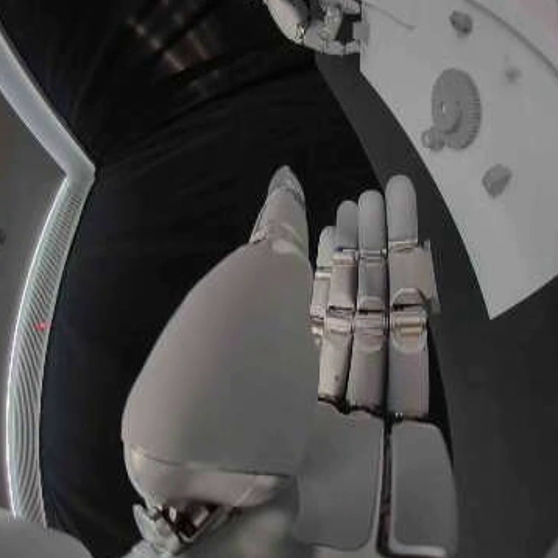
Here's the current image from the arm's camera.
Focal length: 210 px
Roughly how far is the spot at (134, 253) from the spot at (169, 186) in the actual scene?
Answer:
distance from the spot at (134, 253) to the spot at (169, 186) is roughly 366 mm
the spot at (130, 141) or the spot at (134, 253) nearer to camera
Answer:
Out of the spot at (130, 141) and the spot at (134, 253), closest to the camera is the spot at (134, 253).
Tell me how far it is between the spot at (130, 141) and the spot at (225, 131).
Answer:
Measured in 3D, the distance from the spot at (130, 141) to the spot at (225, 131) is 826 mm.
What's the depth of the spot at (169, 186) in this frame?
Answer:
The z-distance from the camera to the spot at (169, 186) is 1099 mm.
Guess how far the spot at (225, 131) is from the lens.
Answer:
The scene depth at the spot at (225, 131) is 1165 mm.
